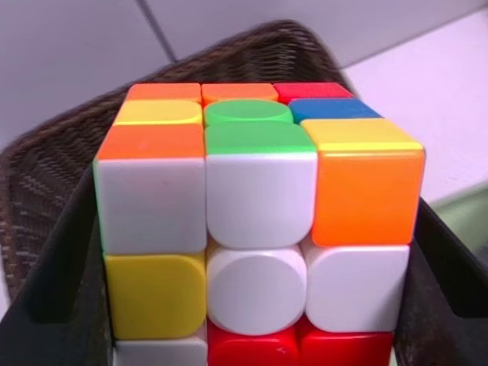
Query: Quick check: the puzzle cube wider than 3.3 cm?
(A) No
(B) Yes
Result: (A)
Query: Looking at this photo, what's the depth of the puzzle cube?
(A) 21 cm
(B) 5 cm
(C) 2 cm
(D) 10 cm
Result: (D)
